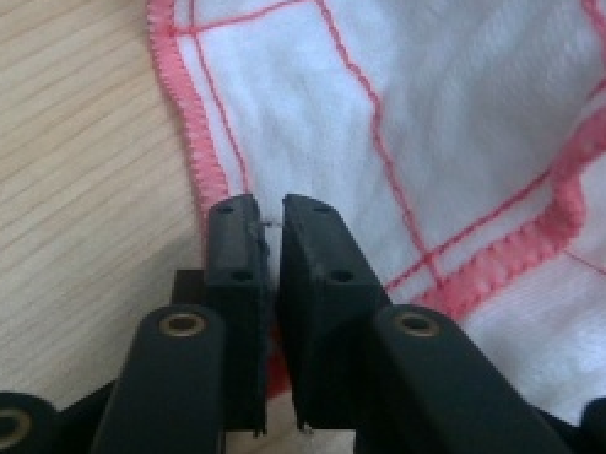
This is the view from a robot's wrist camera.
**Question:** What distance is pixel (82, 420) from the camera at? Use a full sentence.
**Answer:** Pixel (82, 420) sits 60 mm from the camera.

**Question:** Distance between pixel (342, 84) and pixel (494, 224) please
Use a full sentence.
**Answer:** The distance separating pixel (342, 84) and pixel (494, 224) is roughly 50 mm.

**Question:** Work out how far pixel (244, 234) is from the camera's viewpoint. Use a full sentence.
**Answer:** Along the camera's viewing axis, pixel (244, 234) is 87 mm out.

